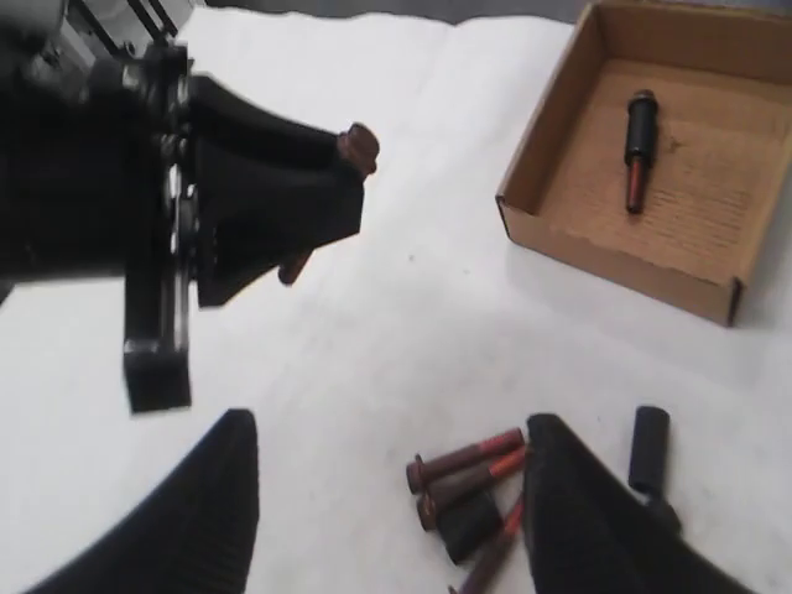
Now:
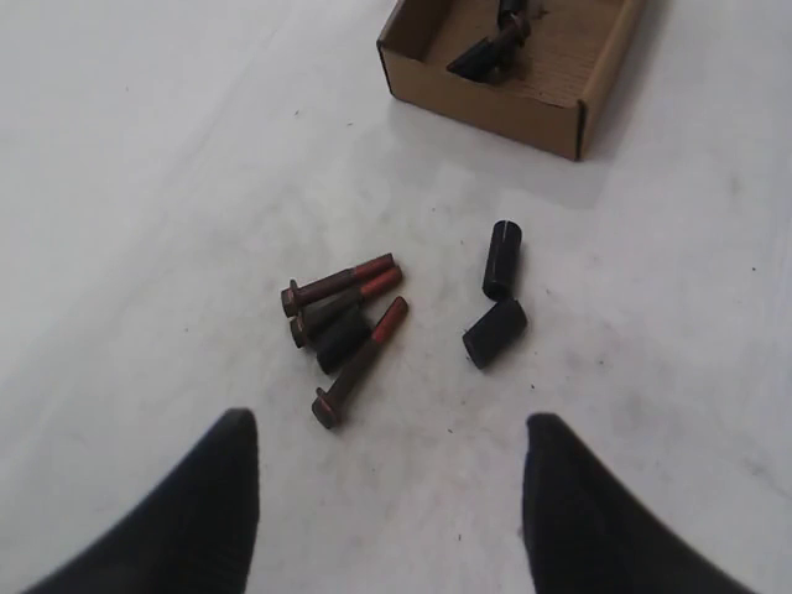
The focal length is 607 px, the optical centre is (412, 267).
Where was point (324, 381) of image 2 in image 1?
[454, 573]
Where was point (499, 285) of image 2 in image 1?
[649, 486]
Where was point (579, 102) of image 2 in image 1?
[735, 279]
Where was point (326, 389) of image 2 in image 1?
[457, 587]
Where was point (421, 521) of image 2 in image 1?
out of view
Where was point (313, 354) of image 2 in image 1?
[442, 542]
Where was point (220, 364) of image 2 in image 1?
[346, 542]
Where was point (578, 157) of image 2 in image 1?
[730, 323]
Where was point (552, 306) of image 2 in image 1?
[711, 509]
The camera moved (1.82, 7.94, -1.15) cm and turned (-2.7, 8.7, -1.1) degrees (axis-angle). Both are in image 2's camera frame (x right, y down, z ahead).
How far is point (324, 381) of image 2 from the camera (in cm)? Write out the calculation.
Match in image 1: (454, 573)
Lens distortion: small
Corrected for the turn = (454, 573) rotated by (2.7, -8.7, 1.1) degrees = (356, 538)
Shift in y = 538 - 381 = 157 px
Pixels from centre = 538 - 267 = 271 px
Depth = (focal length × move down - pixels from centre × move ahead) / shift = (607 × 7.94 - 271 × (-1.15)) / 157 = (4819.58 - (-311.65)) / 157 = 5131.23 / 157 = 32.7 cm
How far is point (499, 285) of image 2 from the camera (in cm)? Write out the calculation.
Match in image 1: (649, 486)
Lens distortion: small
Corrected for the turn = (649, 486) rotated by (2.7, -8.7, 1.1) degrees = (542, 449)
Shift in y = 449 - 285 = 164 px
Pixels from centre = 449 - 267 = 182 px
Depth = (focal length × move down - pixels from centre × move ahead) / shift = (607 × 7.94 - 182 × (-1.15)) / 164 = (4819.58 - (-209.3)) / 164 = 5028.88 / 164 = 30.7 cm
